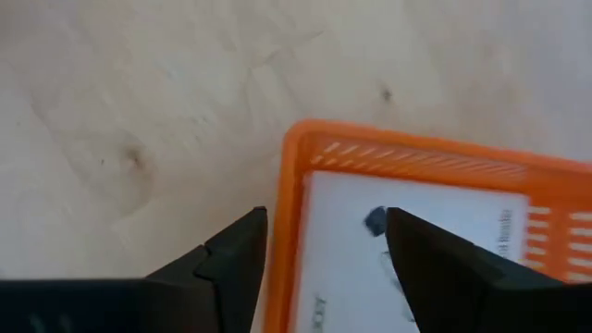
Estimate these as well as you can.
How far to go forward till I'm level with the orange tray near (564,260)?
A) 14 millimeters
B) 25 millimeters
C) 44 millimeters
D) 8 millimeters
C) 44 millimeters
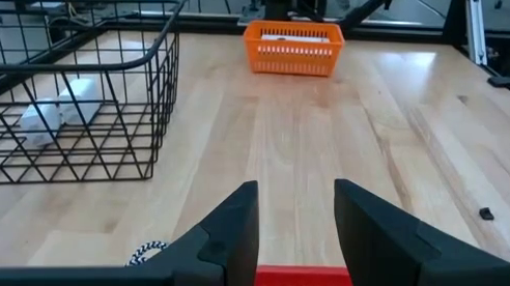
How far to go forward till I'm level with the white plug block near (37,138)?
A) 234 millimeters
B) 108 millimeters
A) 234 millimeters
